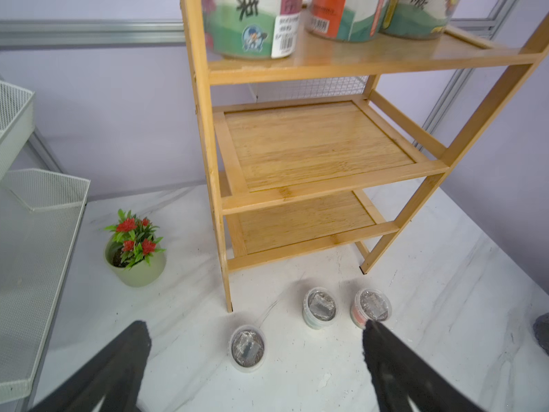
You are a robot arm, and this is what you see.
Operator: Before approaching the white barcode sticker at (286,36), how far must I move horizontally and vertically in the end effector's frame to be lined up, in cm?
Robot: right by 2.0 cm, up by 11.4 cm
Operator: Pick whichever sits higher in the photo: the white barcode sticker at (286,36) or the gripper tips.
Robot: the white barcode sticker at (286,36)
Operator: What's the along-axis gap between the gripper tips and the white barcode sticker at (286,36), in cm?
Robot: about 14.6 cm
